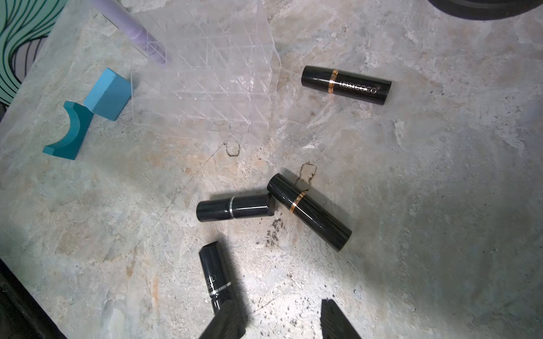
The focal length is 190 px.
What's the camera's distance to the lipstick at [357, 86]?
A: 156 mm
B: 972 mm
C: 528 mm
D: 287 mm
A: 156 mm

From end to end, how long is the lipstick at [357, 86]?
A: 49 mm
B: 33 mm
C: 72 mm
C: 72 mm

